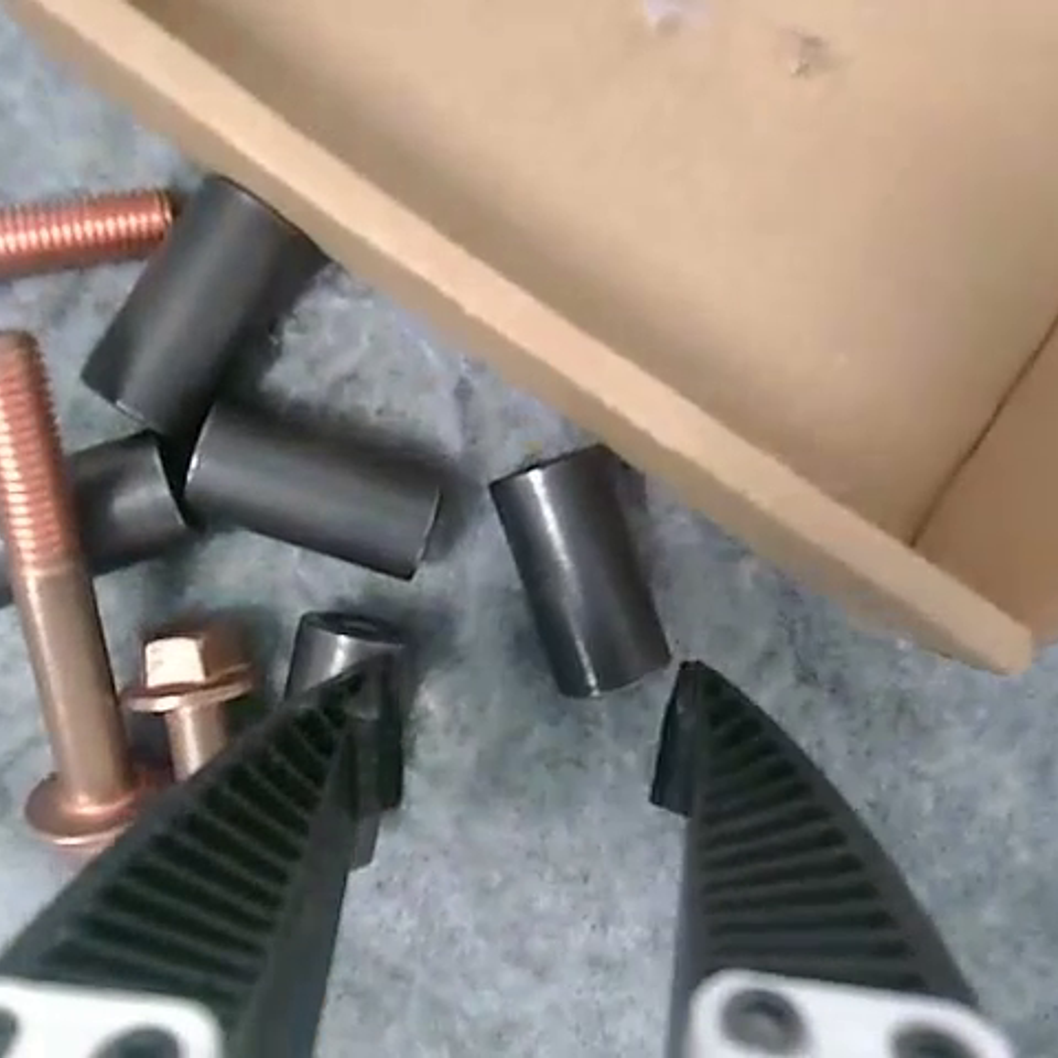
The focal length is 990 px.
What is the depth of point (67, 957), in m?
0.080
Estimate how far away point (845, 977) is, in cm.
8.1
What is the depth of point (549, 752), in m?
0.162
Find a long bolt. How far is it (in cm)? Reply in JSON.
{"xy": [25, 552], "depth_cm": 13.2}
